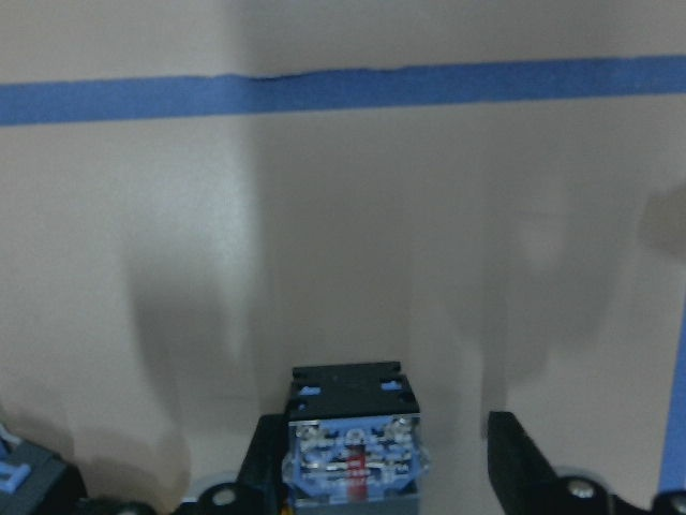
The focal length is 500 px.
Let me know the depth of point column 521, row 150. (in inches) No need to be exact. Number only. 5
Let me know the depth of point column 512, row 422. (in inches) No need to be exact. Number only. 6
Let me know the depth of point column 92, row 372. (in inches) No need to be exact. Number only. 6
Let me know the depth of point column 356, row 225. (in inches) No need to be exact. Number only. 5
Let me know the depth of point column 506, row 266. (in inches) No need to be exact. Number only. 6
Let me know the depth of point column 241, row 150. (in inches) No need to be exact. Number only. 5
